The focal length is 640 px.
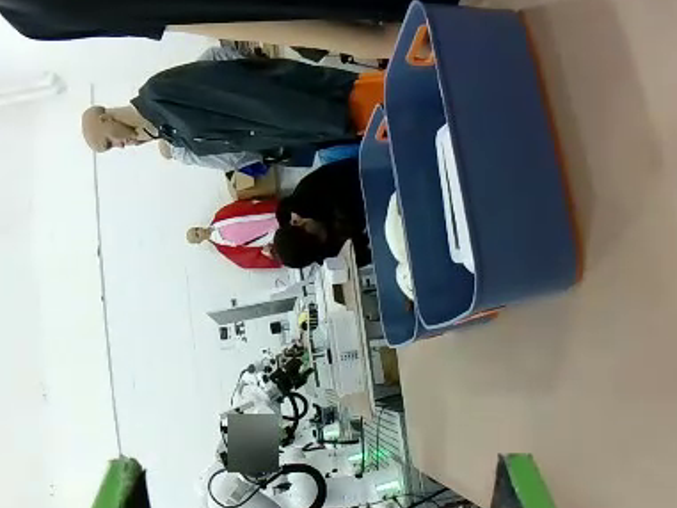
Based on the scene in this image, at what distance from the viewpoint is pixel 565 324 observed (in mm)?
534

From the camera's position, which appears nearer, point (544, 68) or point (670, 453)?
point (670, 453)

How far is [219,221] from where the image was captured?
207.25 inches

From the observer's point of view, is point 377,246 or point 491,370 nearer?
point 491,370

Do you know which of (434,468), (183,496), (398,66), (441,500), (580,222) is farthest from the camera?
(183,496)

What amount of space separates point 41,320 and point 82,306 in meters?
0.335

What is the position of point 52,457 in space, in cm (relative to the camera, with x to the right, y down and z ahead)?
(-208.4, 147.3, 422.6)

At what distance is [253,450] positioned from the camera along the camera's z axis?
1.263 meters

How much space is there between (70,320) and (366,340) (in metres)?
3.259

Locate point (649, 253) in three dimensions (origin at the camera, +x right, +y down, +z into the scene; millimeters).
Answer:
(208, -3, 398)

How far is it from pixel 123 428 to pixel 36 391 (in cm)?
71.4

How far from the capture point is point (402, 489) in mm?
2040

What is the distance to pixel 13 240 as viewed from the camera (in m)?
4.528

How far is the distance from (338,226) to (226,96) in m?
0.991

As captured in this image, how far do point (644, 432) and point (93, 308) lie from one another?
4699mm

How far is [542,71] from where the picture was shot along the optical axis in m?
0.519

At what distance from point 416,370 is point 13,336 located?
4167mm

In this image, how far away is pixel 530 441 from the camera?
0.624 metres

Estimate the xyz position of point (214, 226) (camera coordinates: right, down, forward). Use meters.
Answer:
(-1.017, -0.232, 5.227)

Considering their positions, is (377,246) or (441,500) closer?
(377,246)

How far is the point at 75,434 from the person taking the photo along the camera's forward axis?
14.217 ft

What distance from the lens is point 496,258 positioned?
477mm

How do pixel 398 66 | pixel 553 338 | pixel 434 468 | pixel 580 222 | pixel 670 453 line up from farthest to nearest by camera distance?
1. pixel 434 468
2. pixel 398 66
3. pixel 553 338
4. pixel 580 222
5. pixel 670 453
